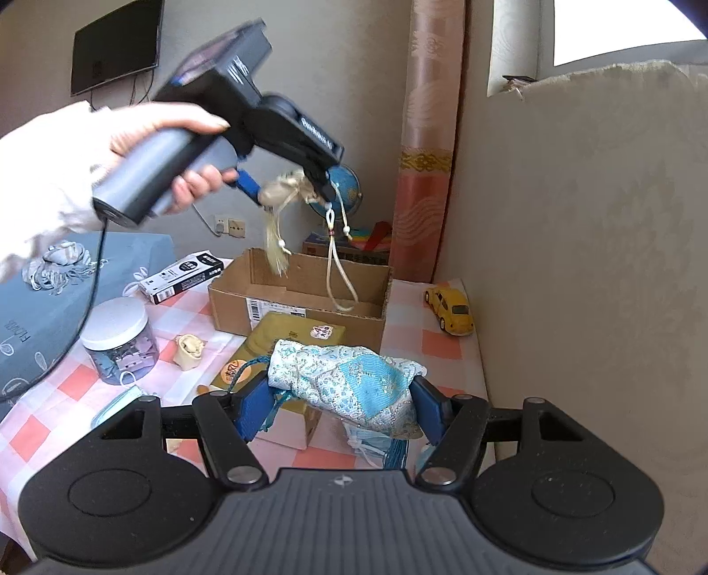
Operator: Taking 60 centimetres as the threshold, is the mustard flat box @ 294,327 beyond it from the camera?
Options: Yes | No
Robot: No
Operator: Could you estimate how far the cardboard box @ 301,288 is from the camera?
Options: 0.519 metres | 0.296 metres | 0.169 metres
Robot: 0.519 metres
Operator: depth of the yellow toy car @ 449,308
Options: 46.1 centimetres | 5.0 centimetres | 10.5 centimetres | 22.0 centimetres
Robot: 46.1 centimetres
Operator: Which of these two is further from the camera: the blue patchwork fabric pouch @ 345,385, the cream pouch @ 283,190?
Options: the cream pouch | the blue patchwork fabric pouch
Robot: the cream pouch
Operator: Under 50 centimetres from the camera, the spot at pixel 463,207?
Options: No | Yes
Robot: No
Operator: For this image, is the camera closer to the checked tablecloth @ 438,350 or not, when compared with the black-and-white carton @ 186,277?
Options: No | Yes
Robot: Yes
